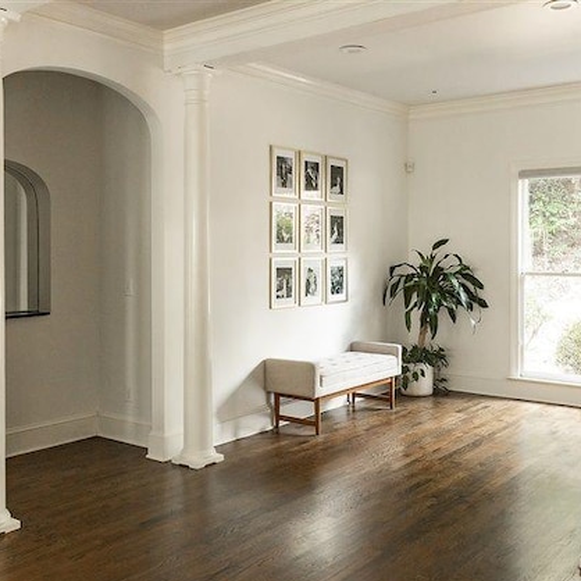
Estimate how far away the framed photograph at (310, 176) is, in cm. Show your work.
Edge pixels: (312, 153), (311, 199)
Physical size ≈ 38.4 cm
Size in pixels = √((312 - 311)² + (199 - 153)²) = 46 px
Focal length ≈ 750 px
Distance = focal length × physical size / size in pixels = 750 × 38.4 / 46 = 626.1 cm
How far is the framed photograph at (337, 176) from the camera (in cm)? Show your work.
Edge pixels: (337, 157), (337, 201)
Physical size ≈ 37.8 cm
Size in pixels = 201 - 157 = 44 px
Distance = focal length × physical size / size in pixels = 750 × 37.8 / 44 = 644.3 cm
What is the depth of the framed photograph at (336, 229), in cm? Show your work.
Edge pixels: (336, 208), (337, 251)
Physical size ≈ 38.0 cm
Size in pixels = √((337 - 336)² + (251 - 208)²) = 43 px
Distance = focal length × physical size / size in pixels = 750 × 38.0 / 43 = 662.8 cm
